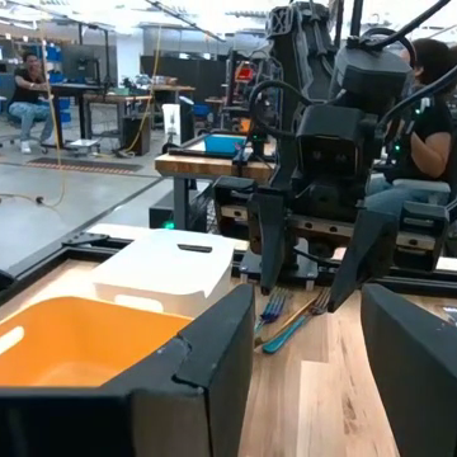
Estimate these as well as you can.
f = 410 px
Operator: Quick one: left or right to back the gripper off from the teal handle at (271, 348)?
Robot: right
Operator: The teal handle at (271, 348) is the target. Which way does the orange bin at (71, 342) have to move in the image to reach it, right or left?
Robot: right
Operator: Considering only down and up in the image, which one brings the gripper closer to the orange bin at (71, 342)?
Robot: down
